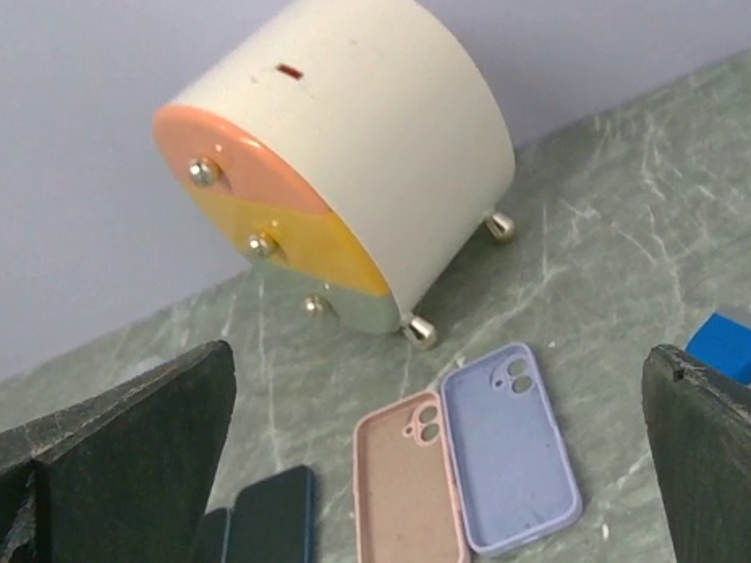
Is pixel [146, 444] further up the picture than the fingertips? Nope
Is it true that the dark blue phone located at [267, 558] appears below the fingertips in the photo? Yep
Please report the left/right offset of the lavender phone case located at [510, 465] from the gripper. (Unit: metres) 0.036 metres to the right
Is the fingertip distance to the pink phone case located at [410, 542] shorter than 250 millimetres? Nope
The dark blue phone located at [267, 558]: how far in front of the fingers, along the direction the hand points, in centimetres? 8.1 centimetres
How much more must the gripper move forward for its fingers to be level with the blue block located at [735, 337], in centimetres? 17.0 centimetres
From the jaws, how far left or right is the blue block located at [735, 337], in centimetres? 17.6 centimetres to the right
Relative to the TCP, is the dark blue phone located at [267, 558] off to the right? Nope
